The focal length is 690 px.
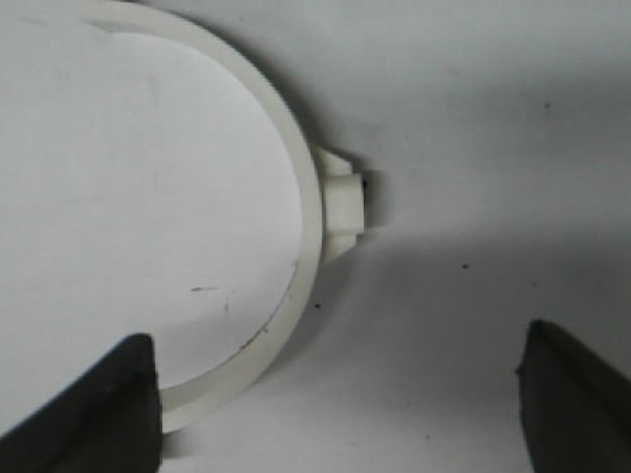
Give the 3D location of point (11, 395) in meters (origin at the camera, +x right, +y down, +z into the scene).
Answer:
(-0.094, 0.049, 0.223)

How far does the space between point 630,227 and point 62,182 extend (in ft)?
0.581

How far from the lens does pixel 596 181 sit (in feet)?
0.698

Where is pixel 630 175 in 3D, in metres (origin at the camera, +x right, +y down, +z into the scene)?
(0.098, -0.019, 0.212)

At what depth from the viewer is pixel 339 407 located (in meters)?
0.222

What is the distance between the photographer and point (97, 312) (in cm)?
21.9

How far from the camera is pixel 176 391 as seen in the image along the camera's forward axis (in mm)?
217

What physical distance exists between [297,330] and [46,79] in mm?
109

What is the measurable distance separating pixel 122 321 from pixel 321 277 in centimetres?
6.3

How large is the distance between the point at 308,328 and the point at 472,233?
60mm

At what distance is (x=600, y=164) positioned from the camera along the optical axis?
8.35 inches

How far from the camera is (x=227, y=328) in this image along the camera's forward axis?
22.0cm

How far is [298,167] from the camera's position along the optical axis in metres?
0.195

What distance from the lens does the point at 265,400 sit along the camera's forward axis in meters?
0.222

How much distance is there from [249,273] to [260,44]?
0.071 metres

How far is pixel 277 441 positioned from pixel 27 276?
0.093 metres

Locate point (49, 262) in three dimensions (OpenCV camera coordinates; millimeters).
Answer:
(-82, 8, 218)

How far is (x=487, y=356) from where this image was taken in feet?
0.720
